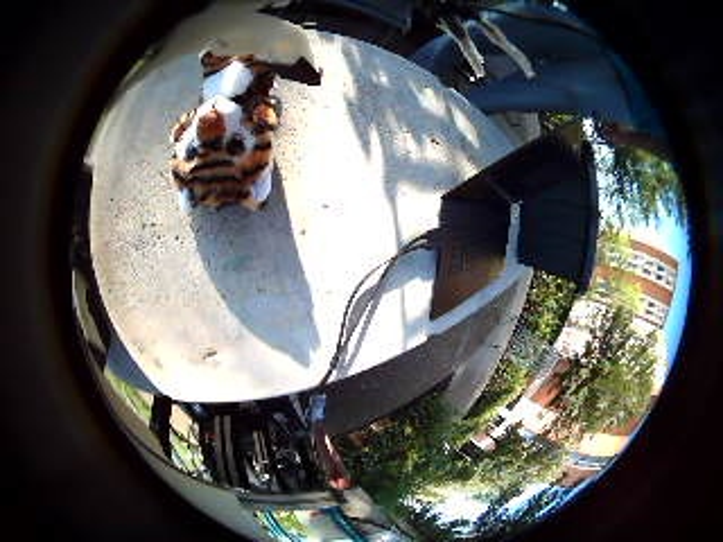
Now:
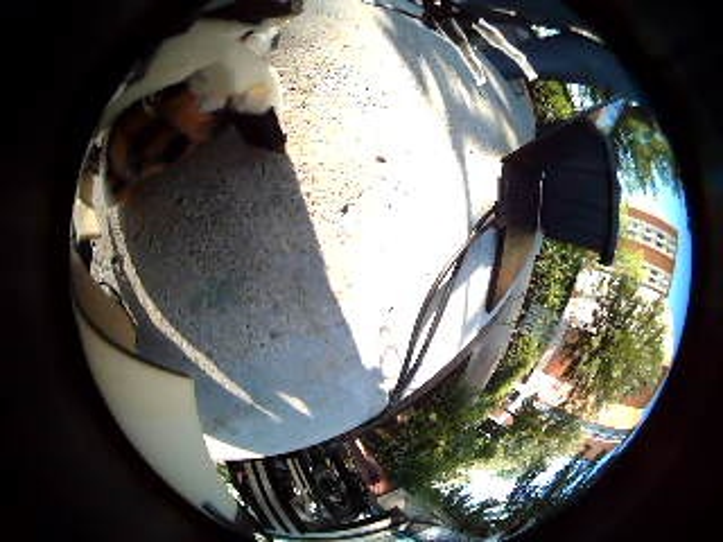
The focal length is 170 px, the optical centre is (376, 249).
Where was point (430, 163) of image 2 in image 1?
[361, 204]
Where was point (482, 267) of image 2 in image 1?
[419, 280]
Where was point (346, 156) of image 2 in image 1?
[304, 203]
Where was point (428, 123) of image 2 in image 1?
[363, 177]
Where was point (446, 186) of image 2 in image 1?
[374, 218]
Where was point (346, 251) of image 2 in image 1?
[300, 252]
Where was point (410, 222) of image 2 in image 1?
[342, 240]
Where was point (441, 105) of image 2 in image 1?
[380, 160]
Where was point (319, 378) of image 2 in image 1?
[278, 328]
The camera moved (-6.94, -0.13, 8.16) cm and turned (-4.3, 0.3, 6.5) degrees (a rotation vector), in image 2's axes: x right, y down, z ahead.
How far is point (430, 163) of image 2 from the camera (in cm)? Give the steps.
In image 1: (361, 204)
Lens distortion: too large to triangulate
Estimated depth ~ 12.1 cm
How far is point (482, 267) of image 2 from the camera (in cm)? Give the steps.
In image 1: (419, 280)
Lens distortion: too large to triangulate
Estimated depth ~ 21.4 cm
